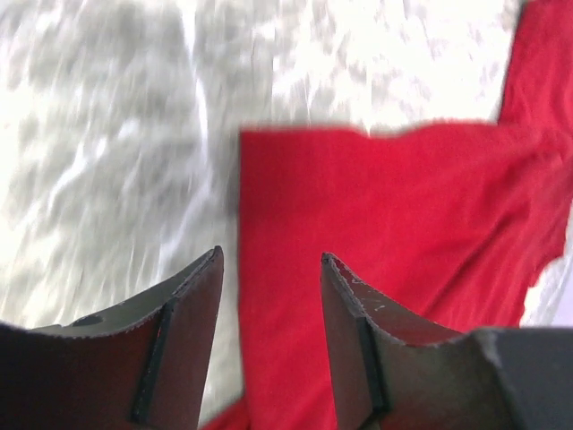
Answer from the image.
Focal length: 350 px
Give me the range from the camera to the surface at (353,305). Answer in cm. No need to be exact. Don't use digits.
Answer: nine centimetres
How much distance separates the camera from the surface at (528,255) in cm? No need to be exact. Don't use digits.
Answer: forty-three centimetres
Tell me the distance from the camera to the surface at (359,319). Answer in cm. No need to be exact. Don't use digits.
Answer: eight centimetres
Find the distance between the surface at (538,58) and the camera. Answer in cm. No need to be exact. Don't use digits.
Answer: thirty centimetres
